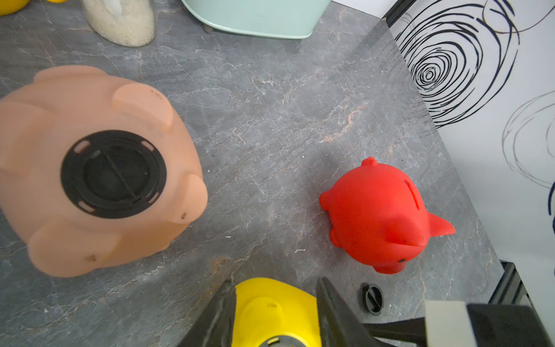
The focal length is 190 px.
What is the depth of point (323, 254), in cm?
25.6
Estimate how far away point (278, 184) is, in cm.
25.6
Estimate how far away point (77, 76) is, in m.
0.107
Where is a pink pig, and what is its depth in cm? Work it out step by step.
Pixel: (90, 168)
Edges: (70, 66), (120, 264)
Span in pixels = √((120 − 70)² + (264 − 66)²) = 204 px
Actual span ≈ 11.1 cm
Distance from the camera = focal length × actual span / span in pixels = 190 × 11.1 / 204 = 10.3 cm
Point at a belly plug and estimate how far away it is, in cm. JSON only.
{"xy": [113, 173], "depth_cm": 10.5}
